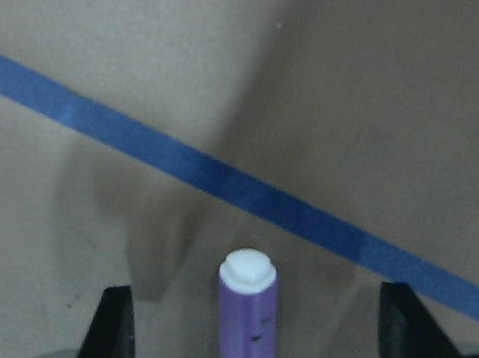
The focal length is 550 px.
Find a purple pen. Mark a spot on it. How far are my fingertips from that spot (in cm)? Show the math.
Where the fingertips would meet: pixel (254, 308), depth ~ 16.0 cm
Purple pen: pixel (247, 270), depth ~ 14.5 cm
Ahead = object depth - fingertip depth = 14.5 - 16.0 = -1.5 cm
Right of the fingertips ~ -0.3 cm
Down from the fingertips ~ -1.6 cm
Distance = sqrt(ahead**2 + right**2 + down**2) = sqrt((-1.5)**2 + (-0.3)**2 + (-1.6)**2) = 2.2 cm
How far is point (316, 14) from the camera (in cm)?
13.4
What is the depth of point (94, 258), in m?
0.16
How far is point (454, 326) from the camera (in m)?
0.16
